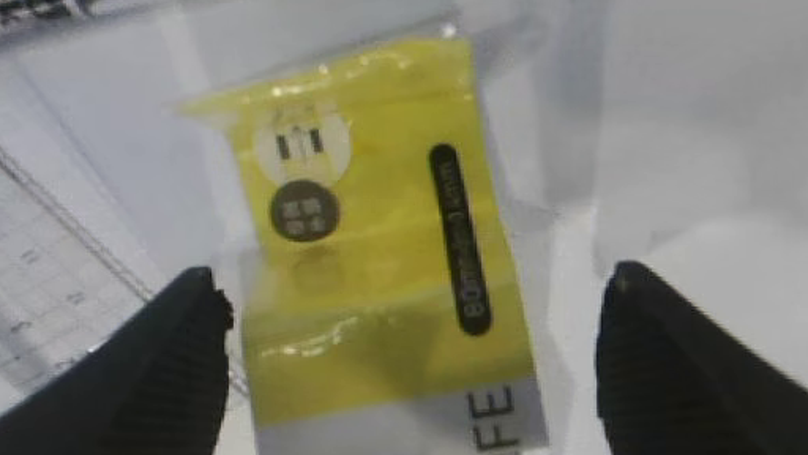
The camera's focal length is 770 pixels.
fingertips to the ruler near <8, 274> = 6 cm.
